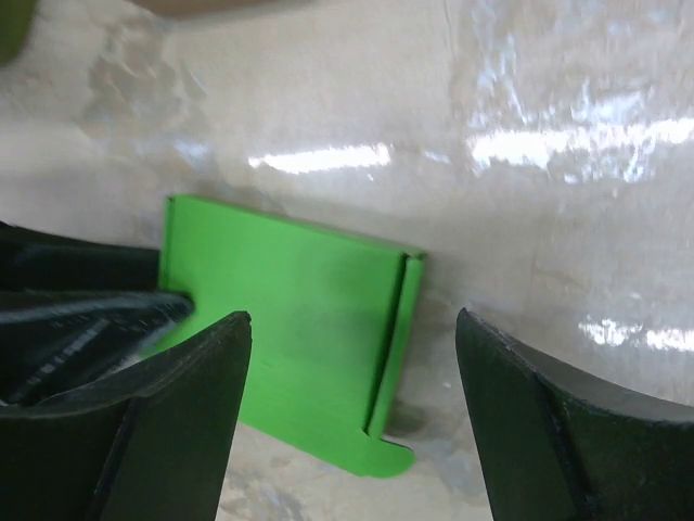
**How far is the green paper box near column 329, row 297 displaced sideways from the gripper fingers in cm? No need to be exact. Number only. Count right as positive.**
-1

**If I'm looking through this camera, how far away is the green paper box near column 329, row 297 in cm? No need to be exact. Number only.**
18

